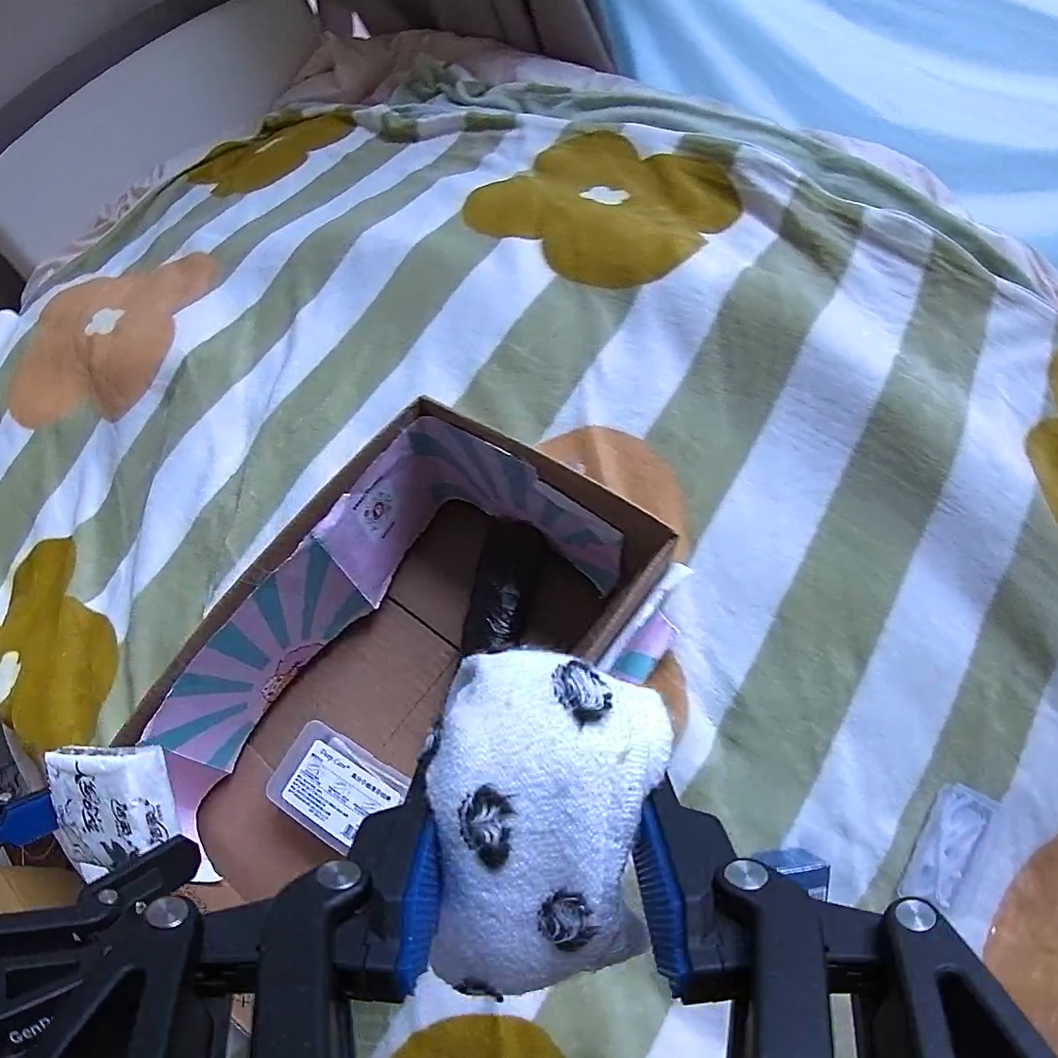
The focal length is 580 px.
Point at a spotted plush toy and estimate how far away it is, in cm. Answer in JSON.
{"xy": [547, 756], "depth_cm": 9.2}
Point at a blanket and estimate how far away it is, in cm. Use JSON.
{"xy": [967, 564], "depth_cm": 31.2}
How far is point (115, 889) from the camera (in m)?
0.13
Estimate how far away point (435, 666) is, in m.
0.35
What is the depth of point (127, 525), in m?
0.41
